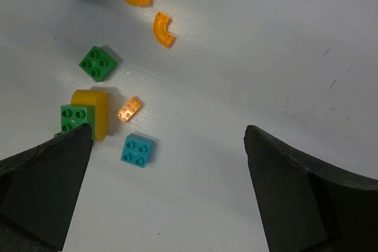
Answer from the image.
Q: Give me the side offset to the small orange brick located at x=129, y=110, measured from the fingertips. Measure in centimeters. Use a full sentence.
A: Laterally, the small orange brick located at x=129, y=110 lies away from the gripper tips by 5 centimeters to the left.
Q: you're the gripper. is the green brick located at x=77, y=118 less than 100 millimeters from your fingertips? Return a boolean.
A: False
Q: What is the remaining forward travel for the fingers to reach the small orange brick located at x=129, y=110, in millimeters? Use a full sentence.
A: Only counting the approach direction, the small orange brick located at x=129, y=110 is forward of the fingertip plane by 118 millimeters.
